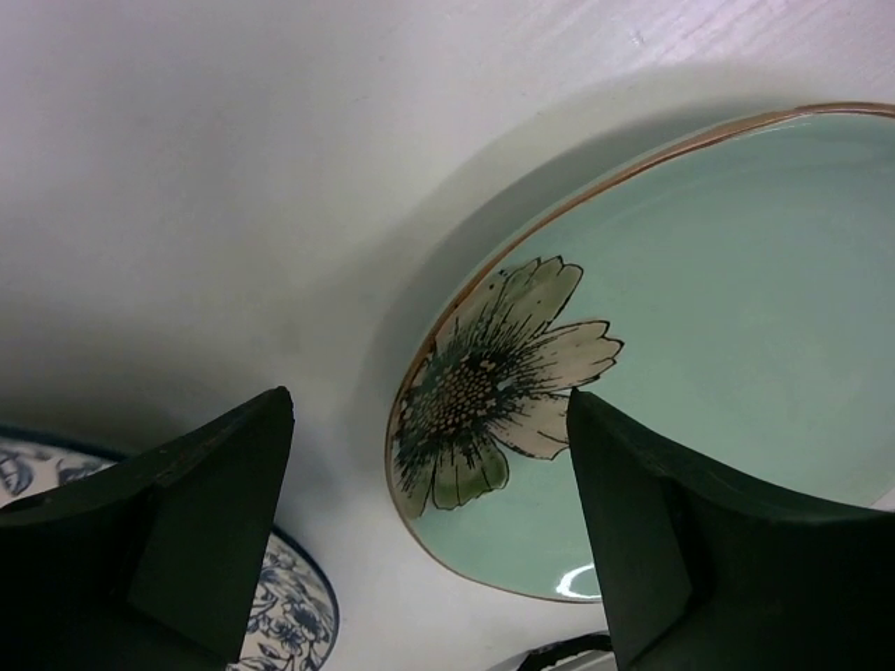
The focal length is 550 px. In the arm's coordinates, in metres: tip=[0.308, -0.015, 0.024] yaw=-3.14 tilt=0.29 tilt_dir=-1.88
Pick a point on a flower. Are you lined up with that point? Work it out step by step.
Flower: at (495, 366)
Spot straight below the gripper: (428, 404)
Error right in the image ≈ 0.020 m
Error up in the image ≈ 0.003 m
Image right, in the arm's axes = (cos(yaw), sin(yaw)) = (cos(-3.14), sin(-3.14)) = (-1.000, -0.002)
Image up, in the arm's axes = (-sin(yaw), cos(yaw)) = (0.002, -1.000)
Move = error right × image right + error up × image up = 0.020 × (-1.000, -0.002) + 0.003 × (0.002, -1.000) = (-0.020, -0.003) m
New position = tip + move = (0.308, -0.015) + (-0.020, -0.003) = (0.288, -0.018) m
Length of the move = √((-0.020)² + (-0.003)²) = 0.02022 m
Lined up (within 0.02 m)? 0.02022 ≥ 0.02, so no
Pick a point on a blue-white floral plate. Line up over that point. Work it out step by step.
Blue-white floral plate: at (294, 622)
Spot straight below the gripper: (428, 404)
Error right in the image ≈ -0.058 m
Error up in the image ≈ -0.120 m
Image right, in the arm's axes = (cos(yaw), sin(yaw)) = (cos(-3.14), sin(-3.14)) = (-1.000, -0.002)
Image up, in the arm's axes = (-sin(yaw), cos(yaw)) = (0.002, -1.000)
Move = error right × image right + error up × image up = -0.058 × (-1.000, -0.002) + (-0.120) × (0.002, -1.000) = (0.058, 0.120) m
New position = tip + move = (0.308, -0.015) + (0.058, 0.120) = (0.366, 0.105) m
Length of the move = √(0.058² + 0.120²) = 0.133 m
Lined up before the move (within 0.02 m)? 0.133 ≥ 0.02, so no
